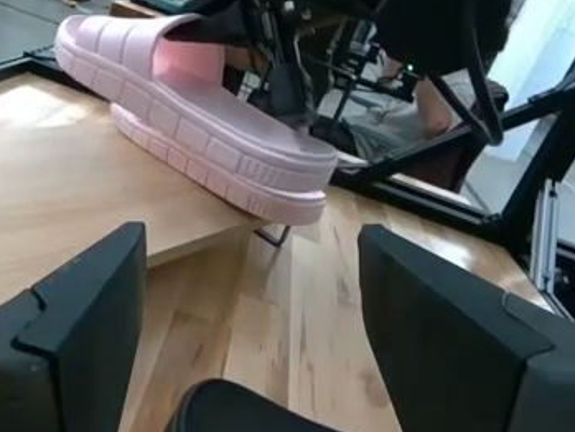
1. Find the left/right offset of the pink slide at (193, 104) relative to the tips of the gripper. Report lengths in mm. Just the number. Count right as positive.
-25
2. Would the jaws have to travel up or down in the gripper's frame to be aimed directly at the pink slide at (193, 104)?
down
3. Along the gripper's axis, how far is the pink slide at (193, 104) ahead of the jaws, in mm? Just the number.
307
